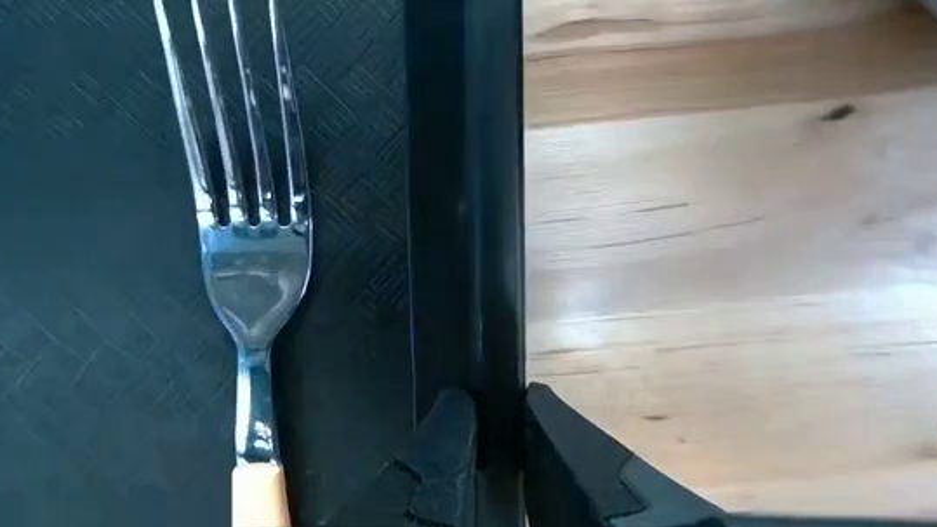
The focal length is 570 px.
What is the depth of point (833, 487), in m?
0.139
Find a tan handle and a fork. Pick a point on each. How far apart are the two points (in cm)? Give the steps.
Tan handle: at (259, 498), depth ≈ 12.7 cm
Fork: at (254, 242), depth ≈ 12.5 cm
Gap in the image plane ≈ 5.7 cm
Depth gap = 12.7 − 12.5 = 0.2 cm
Straight-line distance = √(gap in the image plane² + depth gap²) = √(5.7² + 0.2²) = 5.7 cm
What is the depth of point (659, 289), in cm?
13.2
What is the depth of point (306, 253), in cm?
12.5
